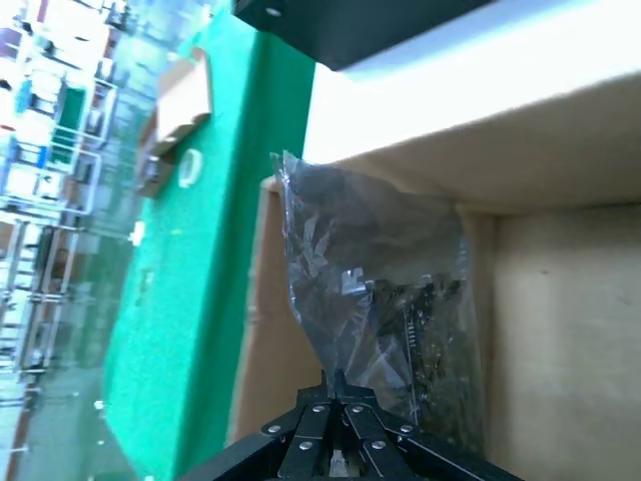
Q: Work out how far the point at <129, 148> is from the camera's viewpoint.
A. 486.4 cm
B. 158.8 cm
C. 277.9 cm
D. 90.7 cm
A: A.
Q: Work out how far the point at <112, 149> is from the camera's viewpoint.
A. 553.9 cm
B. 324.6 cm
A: A.
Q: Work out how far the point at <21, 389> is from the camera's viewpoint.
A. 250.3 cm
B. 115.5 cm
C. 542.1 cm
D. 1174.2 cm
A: C.
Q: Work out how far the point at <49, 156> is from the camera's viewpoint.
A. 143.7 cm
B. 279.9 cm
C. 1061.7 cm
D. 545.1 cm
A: D.
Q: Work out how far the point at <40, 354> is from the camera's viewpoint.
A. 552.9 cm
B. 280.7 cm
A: A.
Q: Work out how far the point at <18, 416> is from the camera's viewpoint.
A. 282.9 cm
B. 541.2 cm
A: B.
